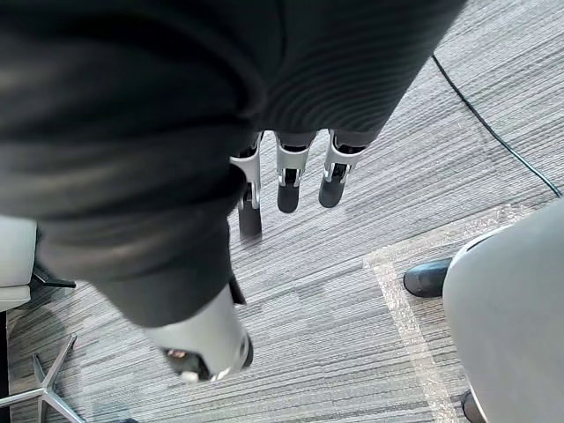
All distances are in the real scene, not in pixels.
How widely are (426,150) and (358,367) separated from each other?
1.530ft

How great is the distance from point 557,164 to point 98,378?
1374 mm

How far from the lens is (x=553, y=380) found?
13.9cm

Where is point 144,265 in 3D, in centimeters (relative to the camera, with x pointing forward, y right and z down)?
(5.4, -2.6, 0.8)

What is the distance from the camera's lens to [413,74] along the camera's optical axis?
0.232 feet

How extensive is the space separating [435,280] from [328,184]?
432 millimetres

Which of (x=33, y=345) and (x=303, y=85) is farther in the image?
(x=33, y=345)

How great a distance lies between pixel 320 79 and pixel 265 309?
655 mm

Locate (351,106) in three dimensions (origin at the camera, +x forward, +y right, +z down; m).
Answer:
(0.076, 0.022, -0.033)

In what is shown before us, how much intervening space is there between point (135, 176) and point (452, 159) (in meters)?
0.607

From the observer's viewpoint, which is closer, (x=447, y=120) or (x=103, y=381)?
(x=447, y=120)

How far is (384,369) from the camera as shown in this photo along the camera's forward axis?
53.2 cm

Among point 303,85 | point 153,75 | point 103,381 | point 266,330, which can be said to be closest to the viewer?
point 153,75

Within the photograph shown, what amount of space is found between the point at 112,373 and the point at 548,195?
4.103 feet

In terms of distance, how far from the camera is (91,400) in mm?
951

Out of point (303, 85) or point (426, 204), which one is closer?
point (303, 85)

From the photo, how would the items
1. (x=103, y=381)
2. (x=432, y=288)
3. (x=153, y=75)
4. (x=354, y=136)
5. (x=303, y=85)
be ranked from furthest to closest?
(x=103, y=381), (x=432, y=288), (x=354, y=136), (x=303, y=85), (x=153, y=75)

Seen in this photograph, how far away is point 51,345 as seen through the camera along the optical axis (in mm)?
1074

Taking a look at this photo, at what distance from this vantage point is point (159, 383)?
2.670 ft

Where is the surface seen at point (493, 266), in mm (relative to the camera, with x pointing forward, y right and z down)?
(174, 144, 28)

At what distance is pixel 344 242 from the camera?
1.952 feet

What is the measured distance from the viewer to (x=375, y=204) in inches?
22.46

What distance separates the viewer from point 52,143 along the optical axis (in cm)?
4.0
